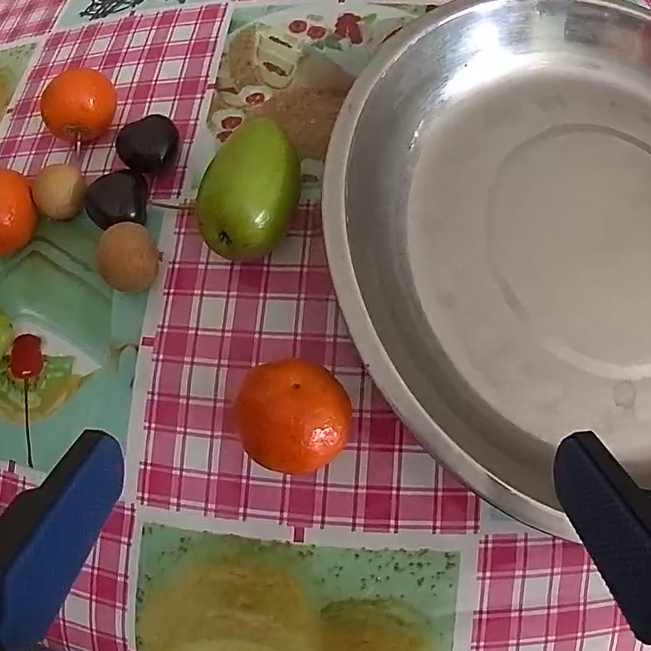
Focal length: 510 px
If you stood beside the camera facing the same way as the lens, which side is the silver metal bowl located at x=575, y=226 on, right or left?
A. right
B. left
A

If an object sitting exactly at the photo's centre swapped places with the silver metal bowl located at x=575, y=226, which way would the silver metal bowl located at x=575, y=226 move, right or left?
A. right
B. left
B

